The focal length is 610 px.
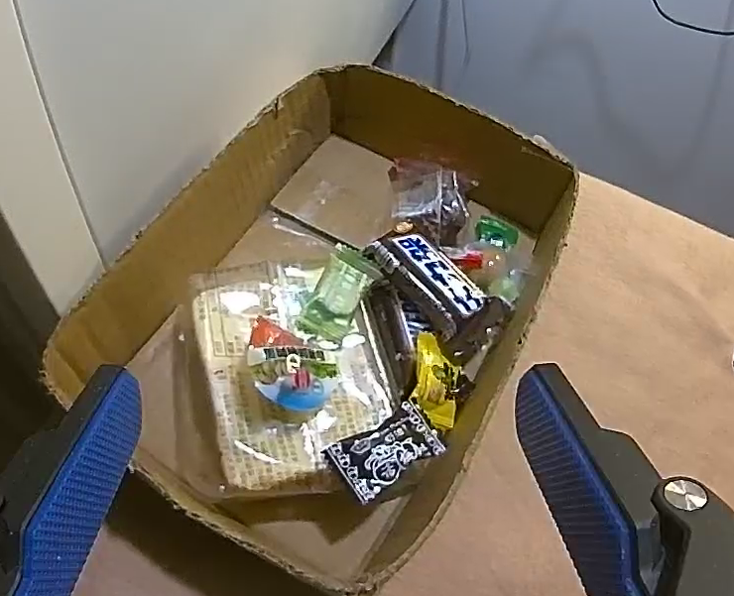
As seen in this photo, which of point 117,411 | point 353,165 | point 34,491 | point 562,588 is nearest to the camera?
point 34,491

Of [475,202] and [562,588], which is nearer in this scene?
[562,588]

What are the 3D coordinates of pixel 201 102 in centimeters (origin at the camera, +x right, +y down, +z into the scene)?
(-9.5, -11.1, 32.7)

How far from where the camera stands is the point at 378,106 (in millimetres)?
381

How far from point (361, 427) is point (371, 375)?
2.7 centimetres

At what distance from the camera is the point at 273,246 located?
35.7 cm

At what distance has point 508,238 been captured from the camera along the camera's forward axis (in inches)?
14.59

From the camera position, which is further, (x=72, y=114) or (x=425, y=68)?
(x=425, y=68)

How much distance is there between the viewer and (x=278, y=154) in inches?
14.20

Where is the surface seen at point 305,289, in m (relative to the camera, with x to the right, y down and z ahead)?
(-0.030, -0.004, 0.295)

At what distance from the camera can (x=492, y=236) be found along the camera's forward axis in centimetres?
36.7

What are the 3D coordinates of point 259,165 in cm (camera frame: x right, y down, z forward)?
(-6.3, -7.7, 34.5)

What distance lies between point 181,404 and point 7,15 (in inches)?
7.97

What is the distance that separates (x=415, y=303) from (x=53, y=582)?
0.262m

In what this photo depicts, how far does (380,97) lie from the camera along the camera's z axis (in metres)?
0.376

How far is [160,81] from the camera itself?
0.276 m

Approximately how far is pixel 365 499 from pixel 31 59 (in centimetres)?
21.6

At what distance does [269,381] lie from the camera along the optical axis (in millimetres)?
250

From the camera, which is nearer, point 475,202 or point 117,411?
point 117,411

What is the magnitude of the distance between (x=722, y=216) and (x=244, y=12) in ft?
2.808

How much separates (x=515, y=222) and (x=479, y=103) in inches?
22.42

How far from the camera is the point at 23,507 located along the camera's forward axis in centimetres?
7.2

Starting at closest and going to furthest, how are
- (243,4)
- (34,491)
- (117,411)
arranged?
(34,491), (117,411), (243,4)
